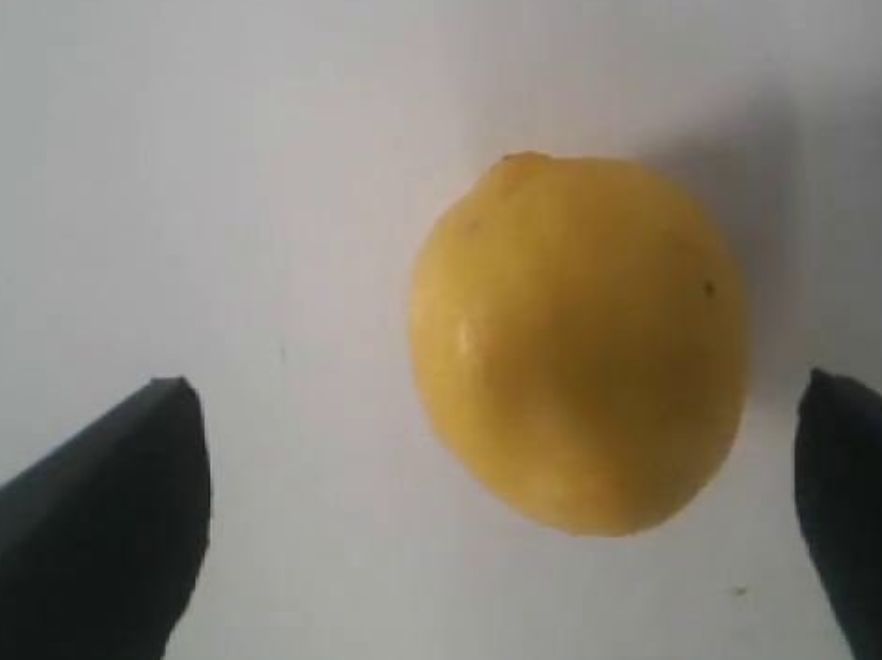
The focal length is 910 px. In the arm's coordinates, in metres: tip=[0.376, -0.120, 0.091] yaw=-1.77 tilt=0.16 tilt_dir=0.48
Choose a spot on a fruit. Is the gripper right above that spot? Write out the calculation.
Fruit: at (581, 344)
Spot straight below the gripper: (512, 383)
Error right in the picture ≈ 0.010 m
Error up in the picture ≈ 0.006 m
Picture right, in the arm's axes = (cos(yaw), sin(yaw)) = (cos(-1.77), sin(-1.77)) = (-0.198, -0.980)
Picture up, in the arm's axes = (-sin(yaw), cos(yaw)) = (0.980, -0.198)
Move = error right × picture right + error up × picture up = 0.010 × (-0.198, -0.980) + 0.006 × (0.980, -0.198) = (0.004, -0.011) m
Target = tip + move = (0.376, -0.120) + (0.004, -0.011) = (0.380, -0.131) m
Distance to move = √(0.004² + (-0.011)²) = 0.012 m
Lined up (within 0.02 m)? 0.012 < 0.02, so yes
